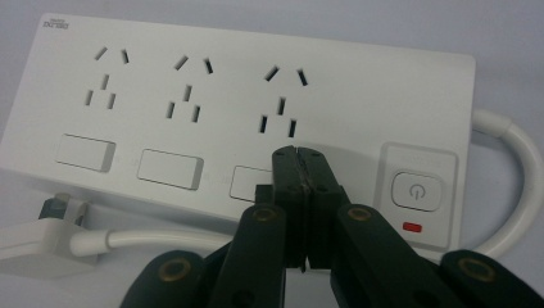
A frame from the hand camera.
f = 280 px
**Question:** Does the power button stretch wider than 40mm? Write 1 for yes and 0 for no.
**Answer:** 0

**Question:** Please report the distance between the lens and the power strip.
**Answer:** 129mm

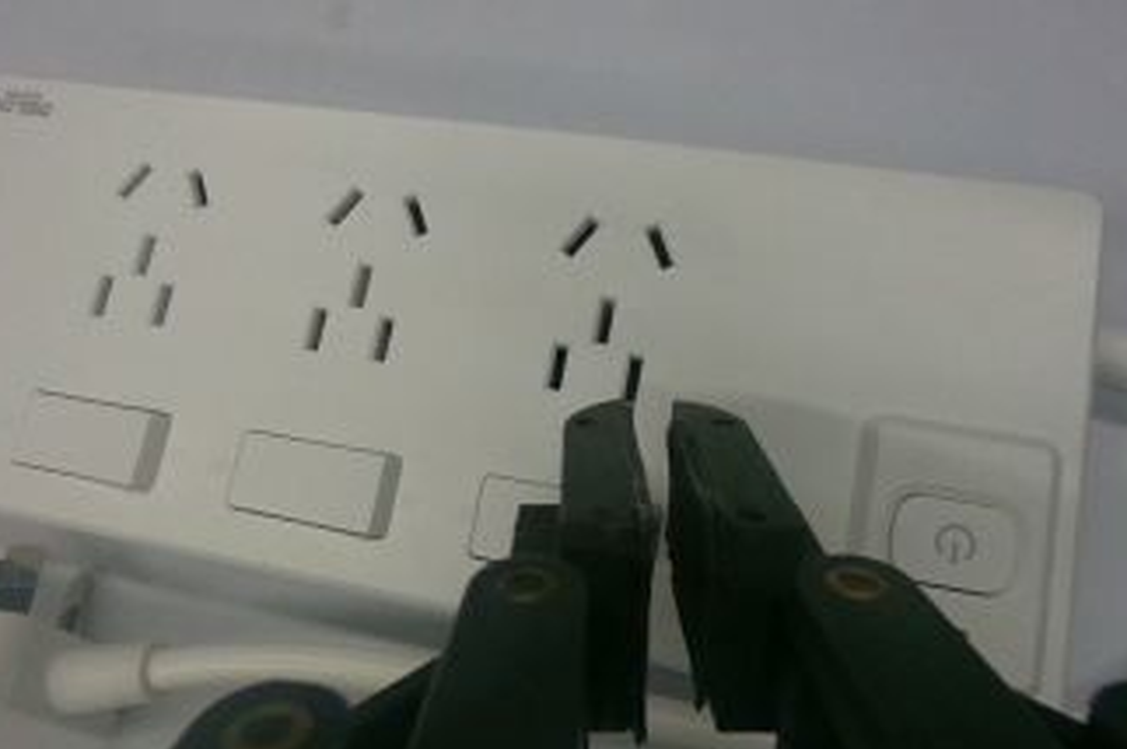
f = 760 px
**Question:** Please report the distance between the lens and the power strip.
**Answer:** 136mm

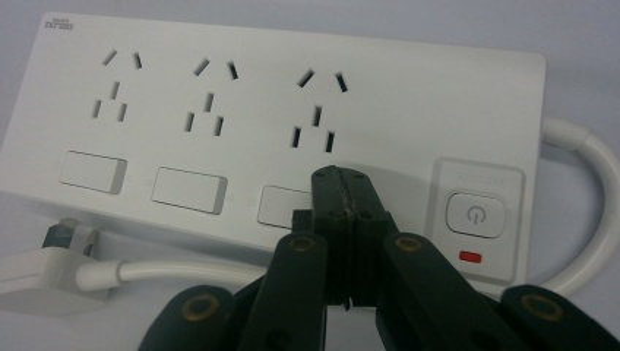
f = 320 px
**Question:** Please report the distance between the lens and the small red indicator.
**Answer:** 102mm

